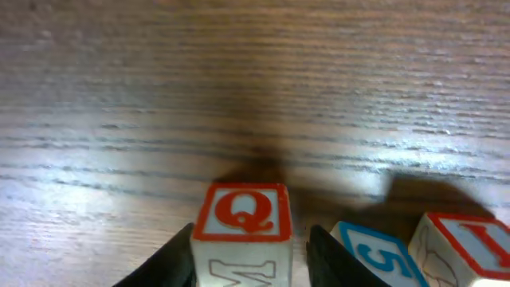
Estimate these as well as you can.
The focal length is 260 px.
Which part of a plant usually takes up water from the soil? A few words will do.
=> The roots
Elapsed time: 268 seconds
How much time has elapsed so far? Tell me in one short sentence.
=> 268 seconds have elapsed.
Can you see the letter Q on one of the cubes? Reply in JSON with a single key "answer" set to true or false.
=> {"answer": true}
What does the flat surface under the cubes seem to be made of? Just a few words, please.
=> Brown wood
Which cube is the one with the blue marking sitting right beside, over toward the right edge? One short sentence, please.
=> The blue-marked cube is next to a red-and-white cube.
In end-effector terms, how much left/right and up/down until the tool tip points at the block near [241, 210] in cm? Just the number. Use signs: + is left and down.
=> +0.3, -1.9
